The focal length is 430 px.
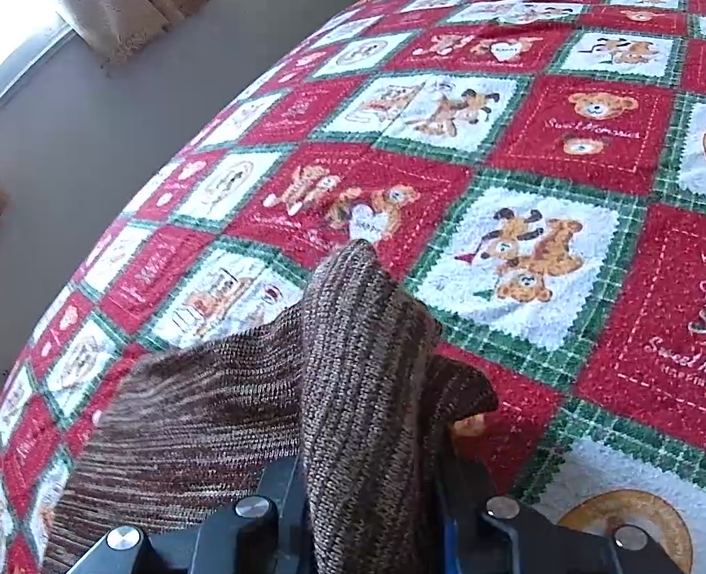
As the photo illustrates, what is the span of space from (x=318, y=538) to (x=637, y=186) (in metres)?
0.189

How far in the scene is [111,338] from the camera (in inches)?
11.23

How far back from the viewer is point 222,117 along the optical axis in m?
0.487

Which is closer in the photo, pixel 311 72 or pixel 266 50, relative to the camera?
pixel 311 72

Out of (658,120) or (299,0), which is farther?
(299,0)

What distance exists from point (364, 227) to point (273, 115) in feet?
0.716

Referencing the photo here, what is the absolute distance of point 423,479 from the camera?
8.9cm

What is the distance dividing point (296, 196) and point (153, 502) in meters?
0.207

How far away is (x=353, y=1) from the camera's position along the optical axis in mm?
1402

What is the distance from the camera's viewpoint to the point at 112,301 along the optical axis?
1.047ft

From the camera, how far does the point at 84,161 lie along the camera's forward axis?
100.3 centimetres

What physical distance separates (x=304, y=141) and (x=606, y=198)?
22.8 cm

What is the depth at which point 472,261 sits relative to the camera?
186 mm

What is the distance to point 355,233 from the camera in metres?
0.234

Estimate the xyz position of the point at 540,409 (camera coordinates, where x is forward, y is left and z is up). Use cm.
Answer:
(13.4, -6.5, -4.2)

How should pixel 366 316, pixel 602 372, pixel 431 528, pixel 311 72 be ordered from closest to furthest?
pixel 431 528
pixel 366 316
pixel 602 372
pixel 311 72

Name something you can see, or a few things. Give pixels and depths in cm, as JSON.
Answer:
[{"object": "garment", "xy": [362, 364], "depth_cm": 9.7}]

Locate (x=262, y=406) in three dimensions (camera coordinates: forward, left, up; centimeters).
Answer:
(13.0, 2.9, -3.7)
